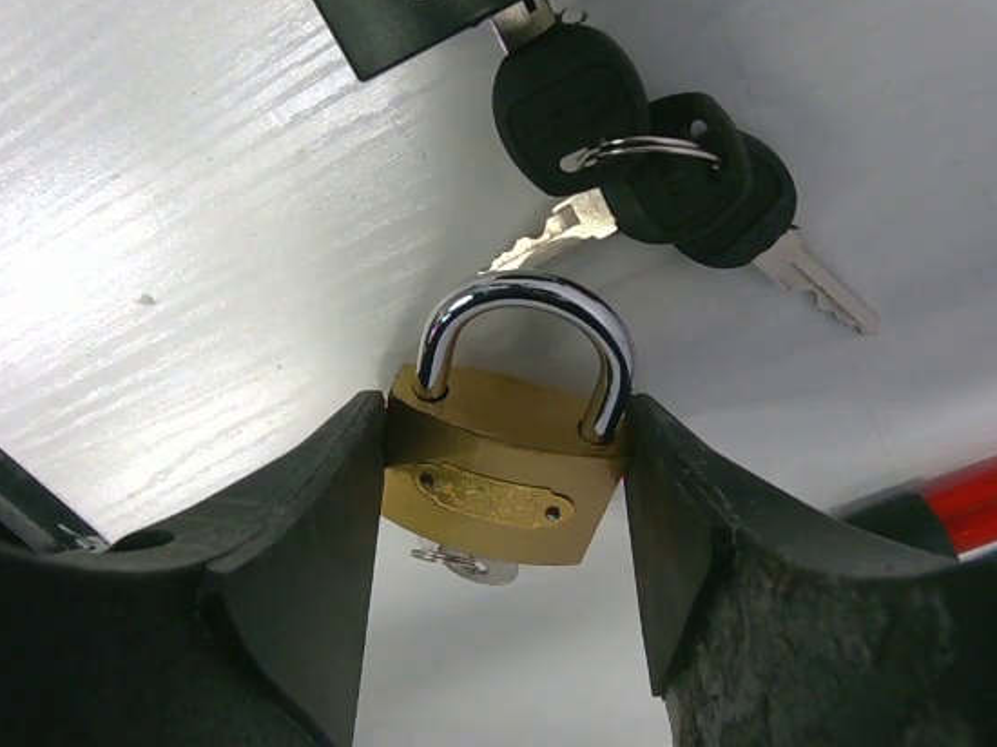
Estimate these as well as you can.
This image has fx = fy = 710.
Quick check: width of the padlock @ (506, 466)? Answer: 44 mm
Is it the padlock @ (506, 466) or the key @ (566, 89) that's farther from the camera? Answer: the padlock
